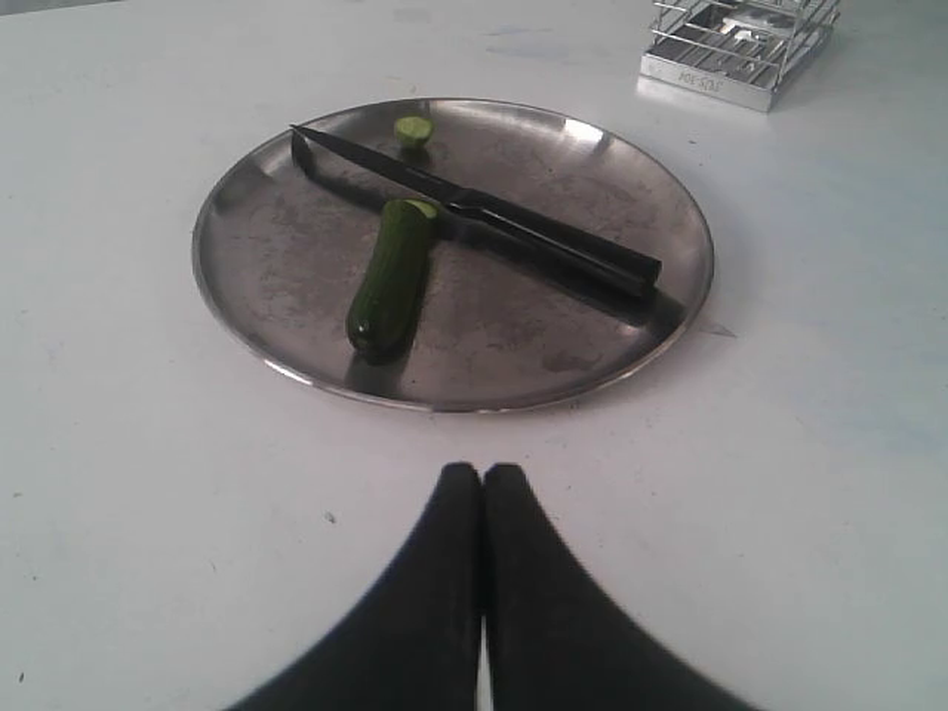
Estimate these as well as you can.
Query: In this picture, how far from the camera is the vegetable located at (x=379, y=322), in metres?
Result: 0.308 metres
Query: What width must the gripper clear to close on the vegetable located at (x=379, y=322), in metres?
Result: 0.028 metres
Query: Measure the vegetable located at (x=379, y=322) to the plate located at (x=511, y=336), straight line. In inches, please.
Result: 2.3 inches
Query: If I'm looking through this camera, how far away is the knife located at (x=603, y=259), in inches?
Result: 13.7 inches
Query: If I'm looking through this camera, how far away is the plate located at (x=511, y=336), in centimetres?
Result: 32.1 centimetres
